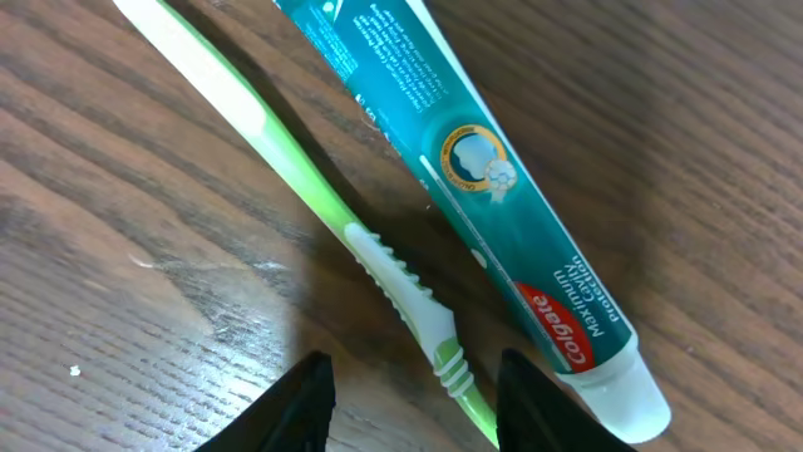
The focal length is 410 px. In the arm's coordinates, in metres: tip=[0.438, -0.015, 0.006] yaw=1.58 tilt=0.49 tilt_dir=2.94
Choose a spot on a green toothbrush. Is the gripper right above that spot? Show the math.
Green toothbrush: pixel (185, 48)
Spot straight below the gripper: (394, 352)
Gap right in the image ≈ -0.052 m
Gap up in the image ≈ 0.076 m
Image right, in the arm's axes = (cos(yaw), sin(yaw)) = (cos(1.58), sin(1.58)) = (-0.009, 1.000)
Image up, in the arm's axes = (-sin(yaw), cos(yaw)) = (-1.000, -0.009)
Move = gap right × image right + gap up × image up = -0.052 × (-0.009, 1.000) + 0.076 × (-1.000, -0.009) = (-0.076, -0.053) m
Target = tip + move = (0.438, -0.015) + (-0.076, -0.053) = (0.362, -0.068) m
Distance to move = √((-0.076)² + (-0.053)²) = 0.093 m
Lined up (within 0.02 m)? 0.093 ≥ 0.02, so no
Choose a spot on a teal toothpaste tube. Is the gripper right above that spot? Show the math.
Teal toothpaste tube: pixel (378, 39)
Spot straight below the gripper: (394, 352)
Gap right in the image ≈ -0.006 m
Gap up in the image ≈ 0.079 m
Image right, in the arm's axes = (cos(yaw), sin(yaw)) = (cos(1.58), sin(1.58)) = (-0.009, 1.000)
Image up, in the arm's axes = (-sin(yaw), cos(yaw)) = (-1.000, -0.009)
Move = gap right × image right + gap up × image up = -0.006 × (-0.009, 1.000) + 0.079 × (-1.000, -0.009) = (-0.079, -0.007) m
Target = tip + move = (0.438, -0.015) + (-0.079, -0.007) = (0.359, -0.022) m
Distance to move = √((-0.079)² + (-0.007)²) = 0.079 m
Lined up (within 0.02 m)? 0.079 ≥ 0.02, so no
